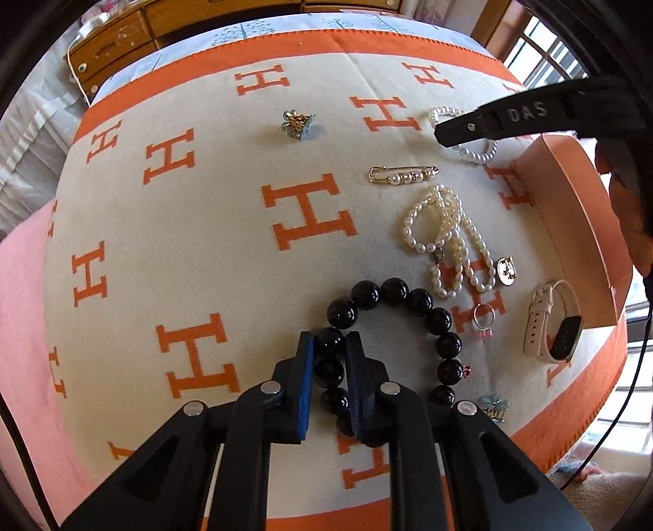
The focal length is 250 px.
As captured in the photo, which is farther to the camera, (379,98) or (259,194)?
(379,98)

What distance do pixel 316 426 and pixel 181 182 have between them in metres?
0.18

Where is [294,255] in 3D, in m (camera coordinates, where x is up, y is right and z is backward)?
(0.012, -0.017, -0.138)

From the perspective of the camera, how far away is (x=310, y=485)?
111mm

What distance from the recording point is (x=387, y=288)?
130mm

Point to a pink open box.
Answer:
(571, 220)

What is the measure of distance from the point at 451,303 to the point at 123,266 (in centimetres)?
21.4

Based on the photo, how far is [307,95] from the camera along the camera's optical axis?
0.541ft

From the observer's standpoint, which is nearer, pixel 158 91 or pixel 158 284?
pixel 158 284

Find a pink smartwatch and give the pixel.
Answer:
(550,322)

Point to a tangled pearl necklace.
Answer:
(444, 237)

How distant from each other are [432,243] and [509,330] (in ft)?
0.28

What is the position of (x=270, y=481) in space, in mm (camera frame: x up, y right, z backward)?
(-121, -32, -110)

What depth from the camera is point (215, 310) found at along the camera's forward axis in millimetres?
129

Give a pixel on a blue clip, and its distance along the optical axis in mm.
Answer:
[494,406], 124 mm

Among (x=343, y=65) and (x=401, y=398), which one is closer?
(x=401, y=398)

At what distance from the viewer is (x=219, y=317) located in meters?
0.13

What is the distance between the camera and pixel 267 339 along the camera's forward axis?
0.420ft

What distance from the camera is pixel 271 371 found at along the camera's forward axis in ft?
0.41

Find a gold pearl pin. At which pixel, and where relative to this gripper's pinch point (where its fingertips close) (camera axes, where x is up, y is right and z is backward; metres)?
(402,175), offset (0.101, 0.051, -0.017)

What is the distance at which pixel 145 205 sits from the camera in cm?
13.9

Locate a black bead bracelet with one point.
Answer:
(442,322)

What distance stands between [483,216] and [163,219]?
0.730ft
